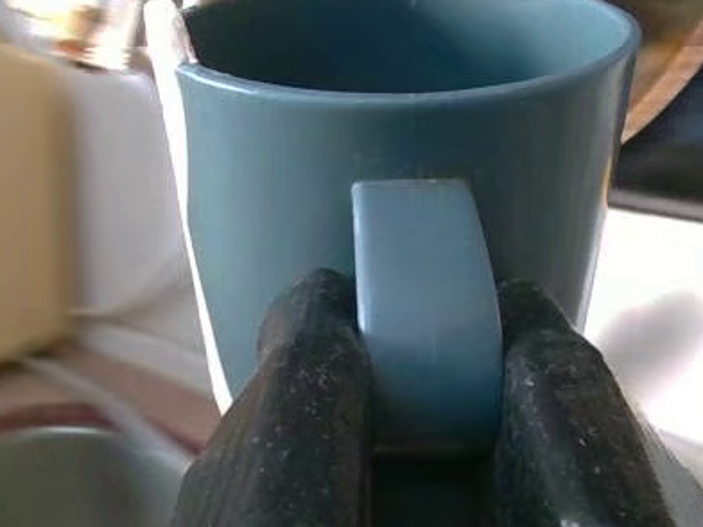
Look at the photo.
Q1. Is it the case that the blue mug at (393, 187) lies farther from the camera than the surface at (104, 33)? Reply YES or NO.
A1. NO.

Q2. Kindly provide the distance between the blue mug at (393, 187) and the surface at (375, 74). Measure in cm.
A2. 8.2 cm.

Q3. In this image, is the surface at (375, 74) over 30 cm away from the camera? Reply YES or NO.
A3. NO.

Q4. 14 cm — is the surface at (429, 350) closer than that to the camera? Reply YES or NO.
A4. YES.

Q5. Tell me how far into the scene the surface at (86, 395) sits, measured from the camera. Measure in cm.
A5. 60.9 cm.

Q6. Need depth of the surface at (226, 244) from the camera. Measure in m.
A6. 0.112 m.

